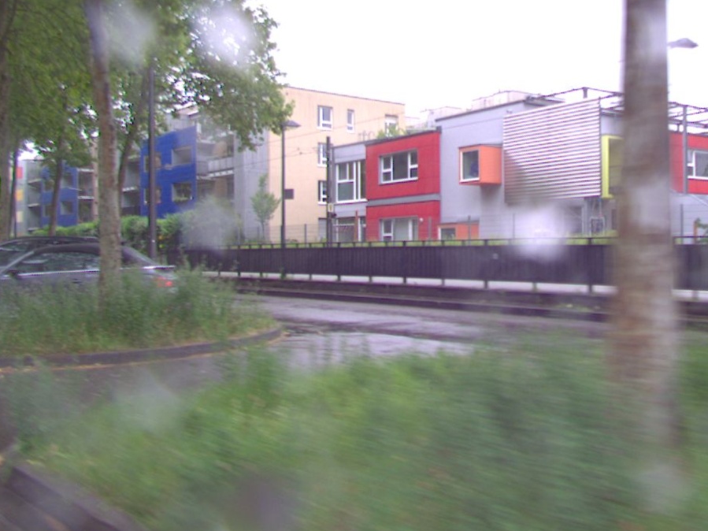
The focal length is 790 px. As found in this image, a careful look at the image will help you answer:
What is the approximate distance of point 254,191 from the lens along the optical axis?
186 ft

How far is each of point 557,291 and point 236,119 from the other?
2336 cm

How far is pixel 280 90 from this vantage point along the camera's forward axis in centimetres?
3423

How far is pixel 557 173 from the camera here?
32833 millimetres

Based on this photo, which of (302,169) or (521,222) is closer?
(521,222)

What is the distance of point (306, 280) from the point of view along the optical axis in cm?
2506

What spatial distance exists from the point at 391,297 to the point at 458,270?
2.44 metres

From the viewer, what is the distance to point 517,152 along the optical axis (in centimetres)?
3508

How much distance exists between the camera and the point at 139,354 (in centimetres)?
1062

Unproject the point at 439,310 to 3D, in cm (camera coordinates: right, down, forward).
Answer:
(181, 90, 1650)

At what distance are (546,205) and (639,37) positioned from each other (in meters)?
32.6

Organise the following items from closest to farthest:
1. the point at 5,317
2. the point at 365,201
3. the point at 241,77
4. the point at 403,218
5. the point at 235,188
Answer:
the point at 5,317, the point at 241,77, the point at 403,218, the point at 365,201, the point at 235,188

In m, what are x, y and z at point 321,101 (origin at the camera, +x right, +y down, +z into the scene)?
(-2.28, -12.09, 60.08)

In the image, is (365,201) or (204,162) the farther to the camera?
(204,162)

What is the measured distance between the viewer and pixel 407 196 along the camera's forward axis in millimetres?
42442

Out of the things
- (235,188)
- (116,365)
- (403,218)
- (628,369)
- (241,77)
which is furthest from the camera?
(235,188)

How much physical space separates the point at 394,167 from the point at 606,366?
31591 millimetres

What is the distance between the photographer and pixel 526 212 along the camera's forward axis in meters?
34.9

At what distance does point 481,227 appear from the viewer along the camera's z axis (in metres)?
37.6

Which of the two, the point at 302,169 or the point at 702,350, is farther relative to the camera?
the point at 302,169

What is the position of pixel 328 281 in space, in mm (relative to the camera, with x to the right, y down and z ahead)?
(-669, 445, 23298)

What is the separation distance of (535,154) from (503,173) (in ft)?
7.92

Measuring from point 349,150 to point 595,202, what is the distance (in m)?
19.4
